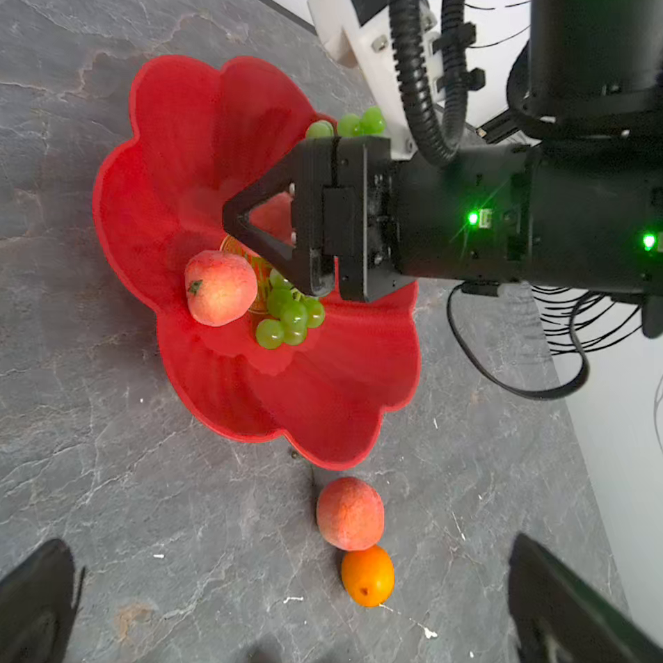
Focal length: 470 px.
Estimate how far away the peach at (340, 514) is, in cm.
28.8
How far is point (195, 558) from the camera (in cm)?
24.4
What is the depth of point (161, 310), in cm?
21.8
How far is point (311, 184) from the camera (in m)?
0.209
